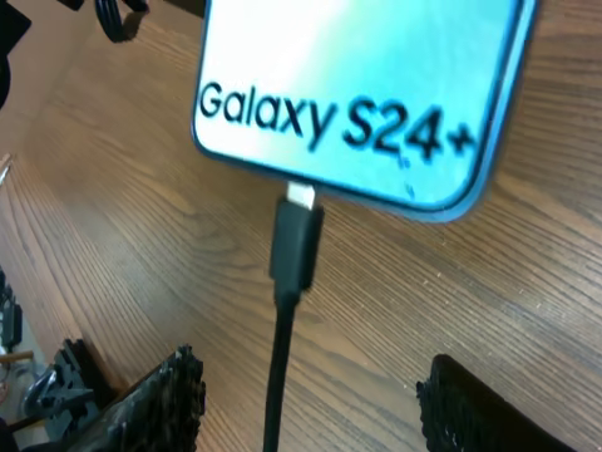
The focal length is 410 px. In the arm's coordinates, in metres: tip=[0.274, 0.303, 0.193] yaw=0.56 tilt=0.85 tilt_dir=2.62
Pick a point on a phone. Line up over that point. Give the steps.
Phone: pixel (355, 92)
Spot straight below the gripper: (466, 359)
Gap right in the picture ≈ 0.021 m, after correcting for the viewing angle (in raw pixels, the point is left of the landing spot)
Gap up in the picture ≈ 0.053 m
Picture right, in the arm's axes = (cos(yaw), sin(yaw)) = (cos(0.56), sin(0.56)) = (0.847, 0.531)
Picture up, in the arm's axes = (-sin(yaw), cos(yaw)) = (-0.531, 0.847)
Move = gap right · picture right + gap up · picture up = 0.021 · (0.847, 0.531) + 0.053 · (-0.531, 0.847) = (-0.010, 0.056) m
Target = tip + move = (0.274, 0.303) + (-0.010, 0.056) = (0.264, 0.359) m
Length of the move = √((-0.010)² + 0.056²) = 0.057 m
Lined up before the move (within 0.02 m)? 0.057 ≥ 0.02, so no
